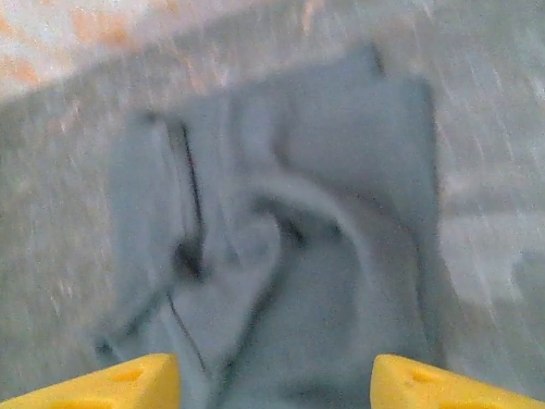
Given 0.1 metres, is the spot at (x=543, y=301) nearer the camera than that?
no
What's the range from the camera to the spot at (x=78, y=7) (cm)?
33.0 centimetres
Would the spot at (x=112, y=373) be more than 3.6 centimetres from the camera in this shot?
yes
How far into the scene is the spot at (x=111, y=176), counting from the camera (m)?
0.377 metres
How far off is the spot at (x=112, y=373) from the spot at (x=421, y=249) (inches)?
7.4 inches
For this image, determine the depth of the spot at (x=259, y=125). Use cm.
29.9 centimetres
